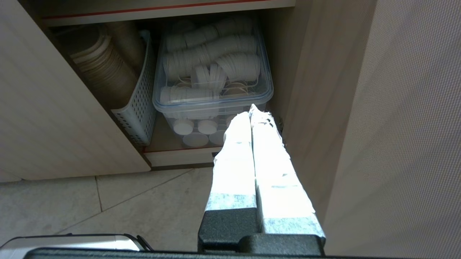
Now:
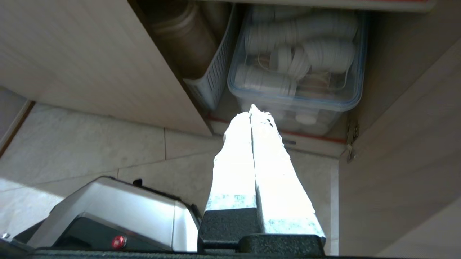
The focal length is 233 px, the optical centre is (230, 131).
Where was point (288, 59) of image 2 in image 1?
[206, 74]
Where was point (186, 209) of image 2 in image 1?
[130, 240]
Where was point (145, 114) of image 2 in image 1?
[69, 163]
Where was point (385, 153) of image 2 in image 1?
[303, 120]
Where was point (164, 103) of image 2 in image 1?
[88, 138]
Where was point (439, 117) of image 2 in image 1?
[322, 62]
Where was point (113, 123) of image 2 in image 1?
[29, 189]
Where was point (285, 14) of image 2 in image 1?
[195, 42]
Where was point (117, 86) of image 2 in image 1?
[28, 129]
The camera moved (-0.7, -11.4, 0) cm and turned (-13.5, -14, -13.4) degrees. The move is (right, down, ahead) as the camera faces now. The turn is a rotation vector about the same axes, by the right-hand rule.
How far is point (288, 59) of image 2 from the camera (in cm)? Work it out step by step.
Match in image 1: (206, 74)
Lens distortion: small
Without the rotation = (206, 74) rotated by (13.5, 14, 13.4) degrees = (286, 13)
Parallax in y = 13 − 59 = -46 px
Pixels from centre = 13 − 131 = -118 px
Depth = (focal length × move down − pixels from centre × move ahead) ÷ parallax = (233 × (-11.4) − (-118) × 0) ÷ (-46) = (-2656.2 − 0) ÷ (-46) = -2656.2 ÷ (-46) = 57.7 cm
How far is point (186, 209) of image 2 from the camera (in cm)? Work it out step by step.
Match in image 1: (130, 240)
Lens distortion: small
Without the rotation = (130, 240) rotated by (13.5, 14, 13.4) degrees = (183, 158)
Parallax in y = 158 − 209 = -51 px
Pixels from centre = 158 − 131 = 27 px
Depth = (focal length × move down − pixels from centre × move ahead) ÷ parallax = (233 × (-11.4) − 27 × 0) ÷ (-51) = (-2656.2 − 0) ÷ (-51) = -2656.2 ÷ (-51) = 52.1 cm
